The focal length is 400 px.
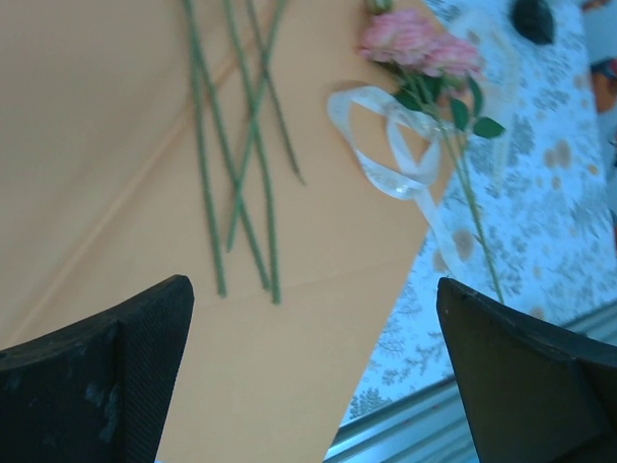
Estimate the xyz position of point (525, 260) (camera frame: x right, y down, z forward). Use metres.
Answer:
(0.301, 0.040, 0.547)

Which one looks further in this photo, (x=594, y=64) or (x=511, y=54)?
(x=594, y=64)

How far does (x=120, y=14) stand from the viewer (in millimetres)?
314

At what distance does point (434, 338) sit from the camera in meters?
0.454

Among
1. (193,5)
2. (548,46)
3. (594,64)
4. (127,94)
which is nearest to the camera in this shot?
(127,94)

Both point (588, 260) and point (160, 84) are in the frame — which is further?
point (588, 260)

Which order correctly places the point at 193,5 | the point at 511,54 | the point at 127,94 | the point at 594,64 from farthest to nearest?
1. the point at 594,64
2. the point at 511,54
3. the point at 193,5
4. the point at 127,94

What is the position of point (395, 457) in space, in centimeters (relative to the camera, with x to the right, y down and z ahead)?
(9.2, 23.9, 41.5)

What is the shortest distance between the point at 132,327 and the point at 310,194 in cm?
29.6

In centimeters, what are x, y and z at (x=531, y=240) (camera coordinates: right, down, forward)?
(31.6, 1.2, 55.9)

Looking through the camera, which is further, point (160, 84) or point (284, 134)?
point (284, 134)

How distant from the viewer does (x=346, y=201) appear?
407 mm

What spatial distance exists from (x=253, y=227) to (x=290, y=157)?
0.255 feet

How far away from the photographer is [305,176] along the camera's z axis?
0.386 meters

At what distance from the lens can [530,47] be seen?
59.3cm

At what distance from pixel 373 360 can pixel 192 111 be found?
0.298 m

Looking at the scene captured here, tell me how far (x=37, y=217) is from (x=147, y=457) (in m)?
0.234

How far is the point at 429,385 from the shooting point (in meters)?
0.445

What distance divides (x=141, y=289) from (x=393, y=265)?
25.4cm

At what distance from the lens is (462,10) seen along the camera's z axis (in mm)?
522

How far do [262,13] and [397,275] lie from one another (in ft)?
0.971

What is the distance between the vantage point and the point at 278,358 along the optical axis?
1.176ft

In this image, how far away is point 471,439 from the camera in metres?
0.471
